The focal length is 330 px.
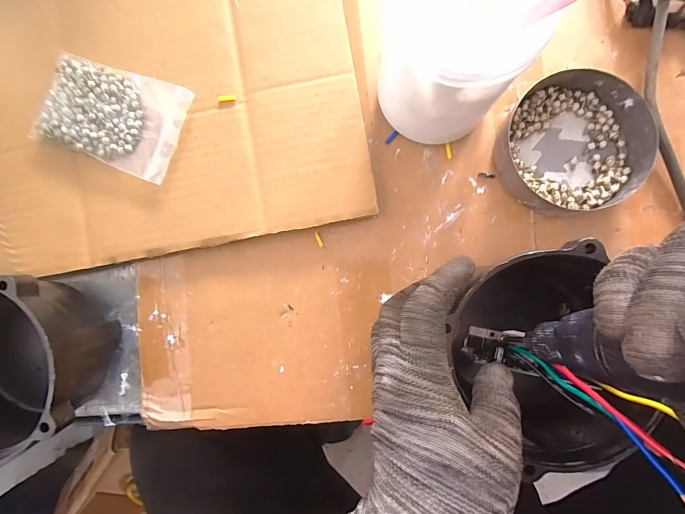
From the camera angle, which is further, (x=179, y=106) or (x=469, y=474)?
(x=179, y=106)

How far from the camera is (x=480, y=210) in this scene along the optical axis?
276mm

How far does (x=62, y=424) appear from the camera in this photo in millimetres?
231

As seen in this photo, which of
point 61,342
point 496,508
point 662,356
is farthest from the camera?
point 61,342

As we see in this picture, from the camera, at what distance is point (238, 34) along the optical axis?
282 mm

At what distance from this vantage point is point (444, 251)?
0.28m

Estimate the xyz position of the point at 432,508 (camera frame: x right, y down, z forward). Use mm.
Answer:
(45, 125, 166)

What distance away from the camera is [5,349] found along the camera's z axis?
0.29m

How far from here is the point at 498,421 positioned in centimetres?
18.2

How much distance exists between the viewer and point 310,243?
282 millimetres

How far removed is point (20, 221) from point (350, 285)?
0.965 feet

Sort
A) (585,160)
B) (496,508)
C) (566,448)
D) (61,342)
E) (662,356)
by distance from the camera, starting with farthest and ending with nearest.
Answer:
1. (585,160)
2. (61,342)
3. (566,448)
4. (496,508)
5. (662,356)

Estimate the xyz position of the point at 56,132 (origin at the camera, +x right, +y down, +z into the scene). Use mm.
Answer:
(-236, -103, 275)

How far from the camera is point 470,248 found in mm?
276

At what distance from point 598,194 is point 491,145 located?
91 millimetres

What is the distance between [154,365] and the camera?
0.943 feet

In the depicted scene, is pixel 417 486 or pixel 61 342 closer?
pixel 417 486

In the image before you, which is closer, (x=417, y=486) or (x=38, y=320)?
(x=417, y=486)

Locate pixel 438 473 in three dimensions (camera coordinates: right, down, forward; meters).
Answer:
(0.049, 0.109, 0.168)

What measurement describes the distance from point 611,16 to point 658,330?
0.31 meters

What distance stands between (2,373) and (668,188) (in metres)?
0.58

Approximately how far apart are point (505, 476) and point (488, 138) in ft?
0.80

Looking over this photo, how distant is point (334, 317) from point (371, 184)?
0.372ft
